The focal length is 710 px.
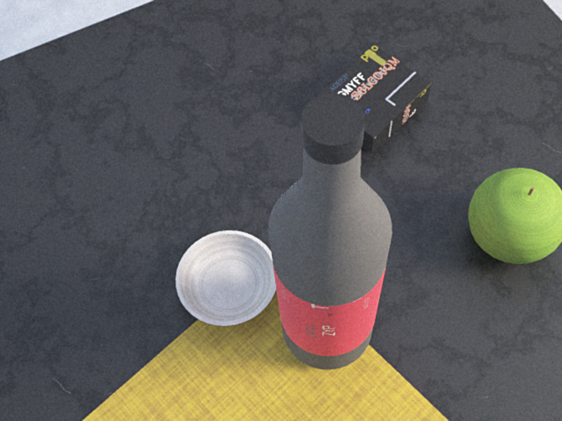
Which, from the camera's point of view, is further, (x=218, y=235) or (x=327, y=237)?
(x=218, y=235)

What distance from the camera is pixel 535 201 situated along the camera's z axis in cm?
56.5

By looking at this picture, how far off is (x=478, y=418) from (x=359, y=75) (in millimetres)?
332

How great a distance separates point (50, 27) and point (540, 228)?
5.028ft

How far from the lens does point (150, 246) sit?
646 mm

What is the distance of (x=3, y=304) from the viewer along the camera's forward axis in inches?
24.67

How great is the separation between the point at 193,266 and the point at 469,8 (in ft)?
1.340

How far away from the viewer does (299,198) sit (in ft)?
1.296

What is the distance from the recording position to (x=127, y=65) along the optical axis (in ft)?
2.447

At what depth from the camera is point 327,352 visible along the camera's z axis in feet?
1.776

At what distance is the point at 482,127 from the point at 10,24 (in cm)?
146.9

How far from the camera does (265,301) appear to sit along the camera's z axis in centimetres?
59.3

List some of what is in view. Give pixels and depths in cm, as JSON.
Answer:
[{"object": "box", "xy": [381, 93], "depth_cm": 67.9}, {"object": "bottle", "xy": [329, 240], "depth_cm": 39.8}, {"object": "bowl", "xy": [226, 278], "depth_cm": 62.2}]

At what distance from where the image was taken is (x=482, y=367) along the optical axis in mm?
580

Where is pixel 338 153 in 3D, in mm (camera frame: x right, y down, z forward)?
(27, -27, 335)

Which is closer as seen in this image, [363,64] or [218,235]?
[218,235]

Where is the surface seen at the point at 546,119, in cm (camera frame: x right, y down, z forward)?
(25.8, -8.8, 69.0)

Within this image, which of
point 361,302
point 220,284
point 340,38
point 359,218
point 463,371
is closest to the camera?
point 359,218
